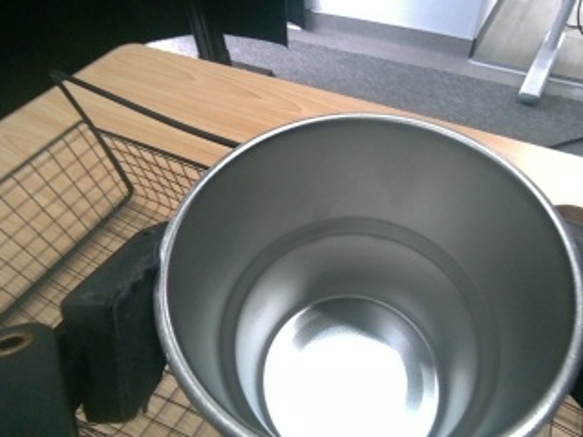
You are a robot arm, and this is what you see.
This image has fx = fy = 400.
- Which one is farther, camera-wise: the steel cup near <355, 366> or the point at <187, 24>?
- the point at <187, 24>
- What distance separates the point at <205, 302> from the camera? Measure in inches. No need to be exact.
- 3 in
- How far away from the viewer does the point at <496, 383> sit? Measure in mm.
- 79 mm
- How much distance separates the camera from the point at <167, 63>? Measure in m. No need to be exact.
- 0.50 m
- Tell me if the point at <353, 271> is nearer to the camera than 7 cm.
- nope
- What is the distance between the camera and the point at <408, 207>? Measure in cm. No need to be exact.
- 10 cm
